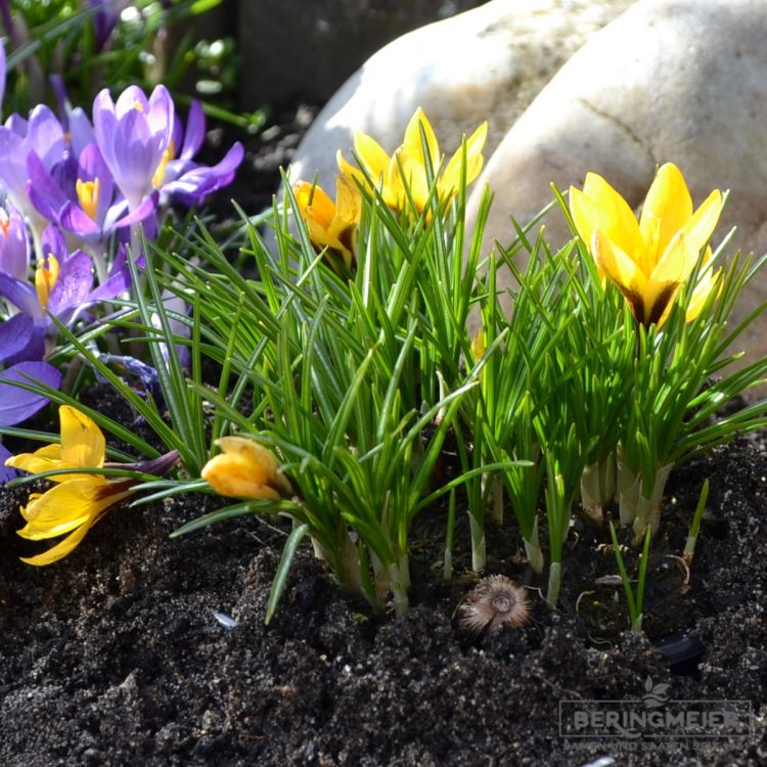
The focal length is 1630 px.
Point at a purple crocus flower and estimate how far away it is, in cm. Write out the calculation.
Position in the image: (135, 138)
Opposite edges: (133, 85), (136, 209)
Apparent size = √((136 − 133)² + (209 − 85)²) = 124 px
Actual size ≈ 3.9 cm
Distance from the camera = focal length × actual size ÷ apparent size = 1630 × 3.9 ÷ 124 = 51.3 cm
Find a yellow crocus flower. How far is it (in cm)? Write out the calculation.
Position in the image: (75, 487)
Opposite edges: (21, 560), (103, 436)
Apparent size = √((103 − 21)² + (560 − 436)²) = 149 px
Actual size ≈ 3.9 cm
Distance from the camera = focal length × actual size ÷ apparent size = 1630 × 3.9 ÷ 149 = 42.7 cm
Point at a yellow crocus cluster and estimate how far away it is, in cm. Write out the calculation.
Position in the image: (649, 240)
Opposite edges: (586, 175), (705, 300)
Apparent size = √((705 − 586)² + (300 − 175)²) = 173 px
Actual size ≈ 4.4 cm
Distance from the camera = focal length × actual size ÷ apparent size = 1630 × 4.4 ÷ 173 = 41.5 cm
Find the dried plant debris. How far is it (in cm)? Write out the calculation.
Position in the image: (494, 605)
Opposite edges: (458, 618), (526, 594)
Apparent size = √((526 − 458)² + (618 − 594)²) = 72 px
Actual size ≈ 1.9 cm
Distance from the camera = focal length × actual size ÷ apparent size = 1630 × 1.9 ÷ 72 = 43.0 cm
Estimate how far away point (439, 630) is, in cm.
41.6
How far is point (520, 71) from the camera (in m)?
0.622
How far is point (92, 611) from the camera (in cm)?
45.5
